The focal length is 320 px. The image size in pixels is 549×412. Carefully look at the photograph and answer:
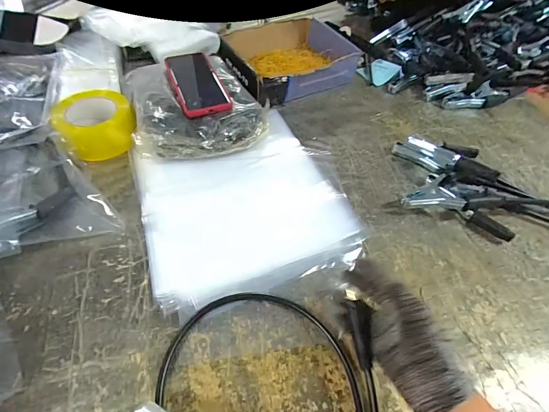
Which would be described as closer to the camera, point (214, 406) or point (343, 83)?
point (214, 406)

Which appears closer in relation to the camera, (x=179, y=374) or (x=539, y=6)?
(x=179, y=374)

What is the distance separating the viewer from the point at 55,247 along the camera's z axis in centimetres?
42.7

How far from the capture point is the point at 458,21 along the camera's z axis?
0.71m

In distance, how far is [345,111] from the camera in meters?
0.63

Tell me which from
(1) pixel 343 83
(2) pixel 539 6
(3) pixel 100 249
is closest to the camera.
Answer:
(3) pixel 100 249

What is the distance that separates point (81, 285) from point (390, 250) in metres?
0.41

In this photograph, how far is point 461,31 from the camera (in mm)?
701

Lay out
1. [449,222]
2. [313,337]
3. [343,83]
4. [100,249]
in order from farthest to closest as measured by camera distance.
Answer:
[343,83] > [449,222] > [100,249] > [313,337]

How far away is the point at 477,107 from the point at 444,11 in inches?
9.38

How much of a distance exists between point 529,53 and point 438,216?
1.591ft

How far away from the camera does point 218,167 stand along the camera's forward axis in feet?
1.72

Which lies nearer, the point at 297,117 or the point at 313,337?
the point at 313,337

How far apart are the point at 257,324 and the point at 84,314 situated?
0.675ft

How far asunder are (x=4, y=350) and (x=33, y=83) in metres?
0.46

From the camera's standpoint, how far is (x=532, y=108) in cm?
70.6

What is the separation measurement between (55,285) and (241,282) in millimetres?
229

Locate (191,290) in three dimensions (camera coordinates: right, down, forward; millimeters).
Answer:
(-105, 107, 403)

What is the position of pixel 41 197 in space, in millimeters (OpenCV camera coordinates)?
(-327, -13, 448)

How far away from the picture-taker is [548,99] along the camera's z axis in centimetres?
73.7

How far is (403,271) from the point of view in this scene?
43.9cm

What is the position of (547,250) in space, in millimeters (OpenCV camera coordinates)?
(406, 66, 474)

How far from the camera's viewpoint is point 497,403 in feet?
1.13
